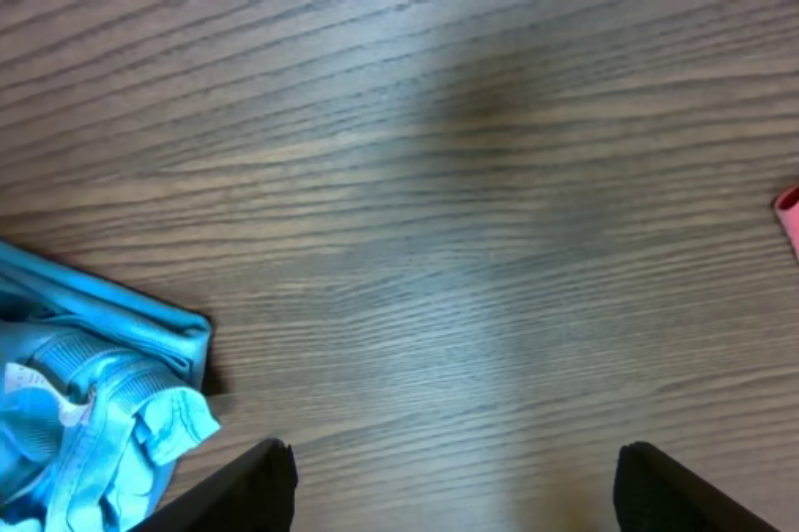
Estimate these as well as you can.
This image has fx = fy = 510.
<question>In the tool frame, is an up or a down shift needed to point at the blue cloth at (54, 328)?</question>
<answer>Down.</answer>
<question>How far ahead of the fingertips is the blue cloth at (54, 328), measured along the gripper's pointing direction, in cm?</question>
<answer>14.1 cm.</answer>
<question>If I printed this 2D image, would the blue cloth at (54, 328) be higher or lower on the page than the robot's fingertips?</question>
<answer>Higher.</answer>
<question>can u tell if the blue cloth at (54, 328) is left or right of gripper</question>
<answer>Left.</answer>
